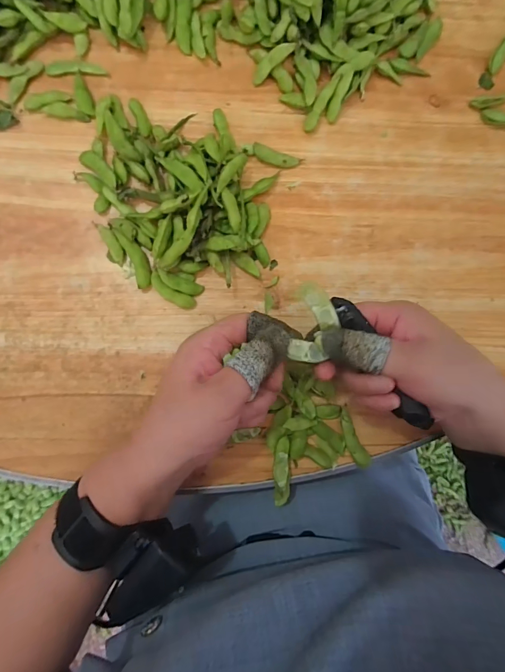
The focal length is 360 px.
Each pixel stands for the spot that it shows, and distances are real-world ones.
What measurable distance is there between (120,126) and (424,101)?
0.273 m

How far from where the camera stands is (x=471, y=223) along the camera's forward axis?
0.323 m

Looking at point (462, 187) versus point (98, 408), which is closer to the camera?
point (98, 408)

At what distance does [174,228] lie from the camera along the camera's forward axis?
29.4 centimetres

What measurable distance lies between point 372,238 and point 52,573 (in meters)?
0.342

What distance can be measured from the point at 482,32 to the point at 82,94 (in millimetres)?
375

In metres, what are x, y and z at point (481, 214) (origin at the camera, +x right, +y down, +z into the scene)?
(0.207, -0.110, 0.324)

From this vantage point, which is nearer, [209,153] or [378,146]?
[209,153]

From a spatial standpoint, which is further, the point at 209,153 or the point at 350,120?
the point at 350,120

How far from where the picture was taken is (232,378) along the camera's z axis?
21.9cm

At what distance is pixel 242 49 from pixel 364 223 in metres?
0.192

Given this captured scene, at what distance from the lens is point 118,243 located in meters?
0.301

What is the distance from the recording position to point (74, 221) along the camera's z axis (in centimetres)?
30.7

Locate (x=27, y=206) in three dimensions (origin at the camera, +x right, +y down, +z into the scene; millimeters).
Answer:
(-192, -111, 307)

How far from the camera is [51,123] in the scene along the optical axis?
0.309 metres

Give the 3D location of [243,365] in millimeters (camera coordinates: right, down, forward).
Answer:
(-6, 18, 222)

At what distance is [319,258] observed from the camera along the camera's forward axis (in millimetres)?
315

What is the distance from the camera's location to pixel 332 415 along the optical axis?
11.85 inches

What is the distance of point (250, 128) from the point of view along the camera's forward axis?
12.59 inches

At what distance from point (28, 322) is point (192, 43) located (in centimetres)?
28.1

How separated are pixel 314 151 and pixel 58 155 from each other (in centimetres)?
22.2
